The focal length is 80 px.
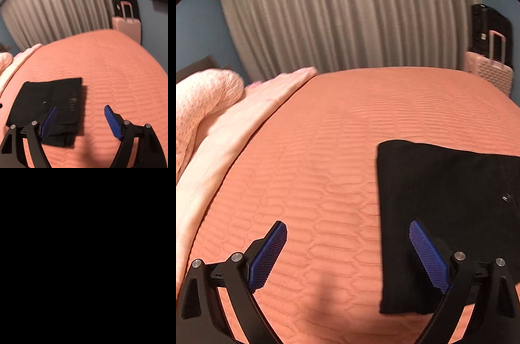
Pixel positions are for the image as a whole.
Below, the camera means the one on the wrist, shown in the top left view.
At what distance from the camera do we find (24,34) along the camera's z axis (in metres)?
1.17

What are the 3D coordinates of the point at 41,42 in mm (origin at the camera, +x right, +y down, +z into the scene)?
(-880, -869, 1351)

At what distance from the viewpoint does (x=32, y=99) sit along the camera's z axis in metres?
0.25

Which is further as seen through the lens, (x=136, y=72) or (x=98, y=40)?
(x=98, y=40)

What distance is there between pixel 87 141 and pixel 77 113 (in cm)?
7.6

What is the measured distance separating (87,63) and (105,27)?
4.031 ft

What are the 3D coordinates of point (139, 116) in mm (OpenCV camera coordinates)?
(149, 87, 166)

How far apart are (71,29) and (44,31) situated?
0.54 meters

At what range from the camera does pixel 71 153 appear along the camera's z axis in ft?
0.47

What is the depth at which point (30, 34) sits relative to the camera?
119.9cm

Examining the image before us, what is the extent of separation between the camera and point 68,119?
0.600 feet

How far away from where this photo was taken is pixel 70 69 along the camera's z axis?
0.37m

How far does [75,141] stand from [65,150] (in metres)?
0.04

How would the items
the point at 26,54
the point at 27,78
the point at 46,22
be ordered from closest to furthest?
the point at 27,78, the point at 26,54, the point at 46,22

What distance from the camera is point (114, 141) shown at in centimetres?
14.6

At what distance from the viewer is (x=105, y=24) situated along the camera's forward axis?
1.10 m

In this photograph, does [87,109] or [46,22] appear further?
[46,22]
